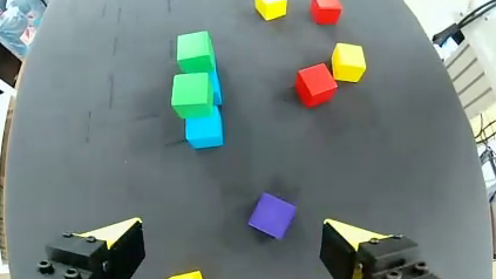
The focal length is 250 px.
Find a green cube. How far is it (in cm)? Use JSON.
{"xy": [192, 87], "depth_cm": 20.2}
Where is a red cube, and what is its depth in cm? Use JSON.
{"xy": [316, 86], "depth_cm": 22.5}
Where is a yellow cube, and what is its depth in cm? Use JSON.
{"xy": [350, 62], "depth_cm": 22.9}
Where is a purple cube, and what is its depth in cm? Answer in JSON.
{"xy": [271, 218], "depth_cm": 18.9}
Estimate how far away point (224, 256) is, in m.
0.209
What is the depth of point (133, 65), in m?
0.290
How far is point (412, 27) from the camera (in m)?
0.278
